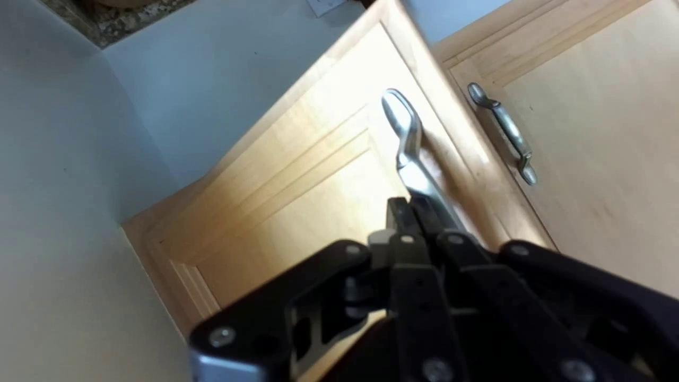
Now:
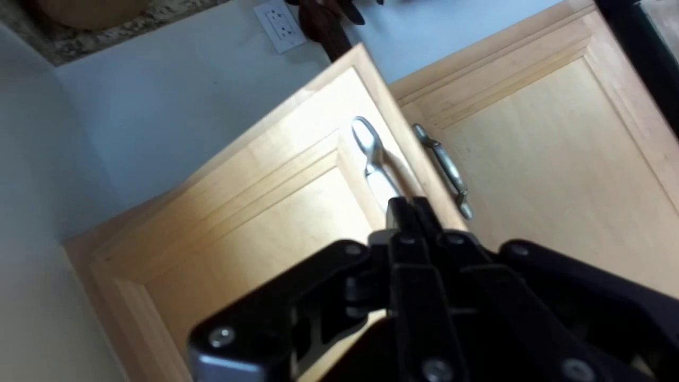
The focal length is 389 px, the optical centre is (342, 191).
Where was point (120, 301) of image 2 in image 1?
[179, 279]
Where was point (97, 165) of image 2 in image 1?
[149, 145]
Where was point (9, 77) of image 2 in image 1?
[59, 62]
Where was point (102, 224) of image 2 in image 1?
[156, 204]
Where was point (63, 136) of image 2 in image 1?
[114, 118]
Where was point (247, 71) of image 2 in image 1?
[286, 38]
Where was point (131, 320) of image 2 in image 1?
[190, 297]
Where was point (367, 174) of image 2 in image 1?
moved
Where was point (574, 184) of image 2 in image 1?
[656, 140]
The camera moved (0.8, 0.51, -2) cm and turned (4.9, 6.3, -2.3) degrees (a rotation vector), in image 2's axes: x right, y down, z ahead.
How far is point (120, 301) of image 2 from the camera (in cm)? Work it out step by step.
Same point in image 1: (179, 279)
Lens distortion: small
Without the rotation = (179, 279) rotated by (-4.9, -6.3, 2.3) degrees = (117, 313)
Shift in y = 313 − 301 = 12 px
Pixels from centre = 313 − 191 = 122 px
Depth = (focal length × move down − pixels from centre × move ahead) ÷ shift = (389 × 0.51 − 122 × (-2)) ÷ 12 = (198.39 − (-244)) ÷ 12 = 442.39 ÷ 12 = 36.9 cm
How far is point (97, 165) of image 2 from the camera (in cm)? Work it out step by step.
Same point in image 1: (149, 145)
Lens distortion: small
Without the rotation = (149, 145) rotated by (-4.9, -6.3, 2.3) degrees = (96, 168)
Shift in y = 168 − 165 = 3 px, too small to triangulate
Depth ≈ 69.0 cm
